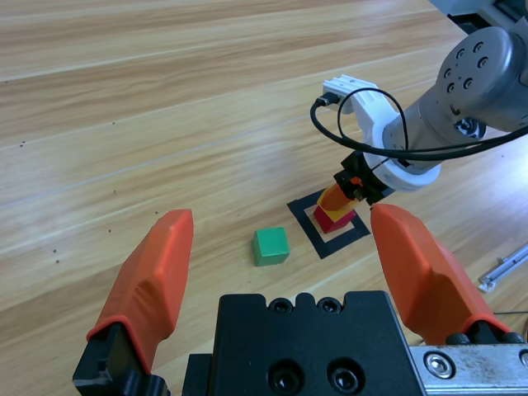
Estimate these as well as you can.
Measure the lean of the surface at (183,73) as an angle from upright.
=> 90 degrees
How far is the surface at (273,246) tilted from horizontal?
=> 1 degree
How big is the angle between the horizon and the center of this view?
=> 58 degrees
